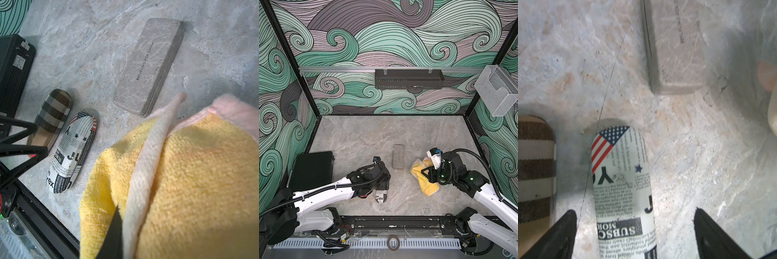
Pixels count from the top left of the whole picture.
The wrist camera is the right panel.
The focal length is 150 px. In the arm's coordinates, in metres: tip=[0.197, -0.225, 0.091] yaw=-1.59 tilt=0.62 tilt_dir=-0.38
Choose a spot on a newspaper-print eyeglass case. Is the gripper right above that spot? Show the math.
Newspaper-print eyeglass case: at (620, 179)
Going straight down, the gripper lands at: (621, 191)
Gap right in the image ≈ -0.001 m
Gap up in the image ≈ 0.011 m
Image right, in the arm's axes = (cos(yaw), sin(yaw)) = (cos(-1.59), sin(-1.59)) = (-0.019, -1.000)
Image up, in the arm's axes = (-sin(yaw), cos(yaw)) = (1.000, -0.019)
Move = gap right × image right + gap up × image up = -0.001 × (-0.019, -1.000) + 0.011 × (1.000, -0.019) = (0.011, 0.001) m
New position = tip + move = (0.197, -0.225) + (0.011, 0.001) = (0.208, -0.224) m
Length of the move = √(0.011² + 0.001²) = 0.011 m
Lined up (within 0.02 m)? 0.011 < 0.02, so yes
